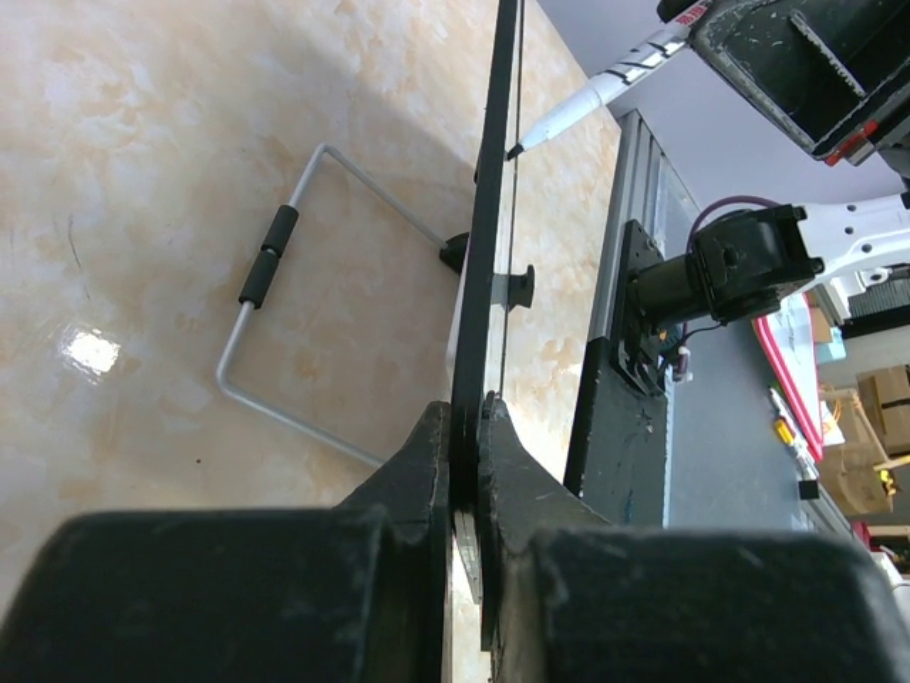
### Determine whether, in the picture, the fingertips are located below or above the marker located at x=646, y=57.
Below

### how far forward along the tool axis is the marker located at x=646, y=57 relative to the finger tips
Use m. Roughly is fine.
0.10 m

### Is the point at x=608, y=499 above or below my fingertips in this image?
Below

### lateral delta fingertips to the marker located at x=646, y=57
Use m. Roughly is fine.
Right 0.06 m

